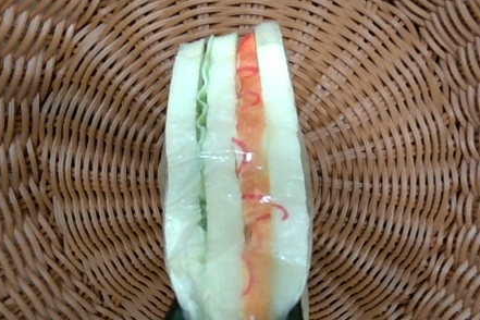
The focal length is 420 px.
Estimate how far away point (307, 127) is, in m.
0.213
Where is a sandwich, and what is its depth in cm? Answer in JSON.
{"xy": [236, 228], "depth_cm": 13.6}
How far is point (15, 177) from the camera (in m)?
0.213
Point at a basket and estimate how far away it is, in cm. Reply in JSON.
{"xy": [445, 121], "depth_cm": 21.0}
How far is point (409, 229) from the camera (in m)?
0.220
